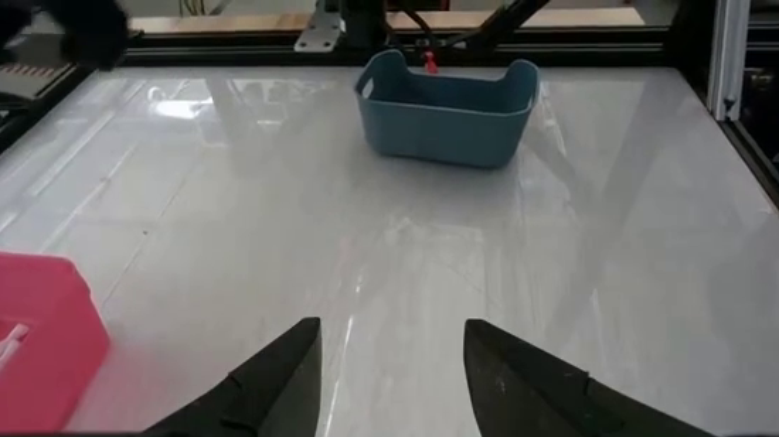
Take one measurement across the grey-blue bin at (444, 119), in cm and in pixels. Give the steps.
Physical size ≈ 13.8 cm
Edge pixels: (359, 102), (528, 115)
Size in the image = √((528 − 359)² + (115 − 102)²) = 169 px
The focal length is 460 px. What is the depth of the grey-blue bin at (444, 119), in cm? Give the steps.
Depth = focal length × physical size ÷ size in the image = 460 × 13.8 ÷ 169 = 37.6 cm
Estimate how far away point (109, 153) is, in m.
0.467
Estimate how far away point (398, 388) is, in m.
0.273
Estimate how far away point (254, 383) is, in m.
0.071
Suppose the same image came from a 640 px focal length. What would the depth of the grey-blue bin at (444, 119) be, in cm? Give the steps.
Depth = focal length × physical size ÷ size in the image = 640 × 13.8 ÷ 169 = 52.3 cm
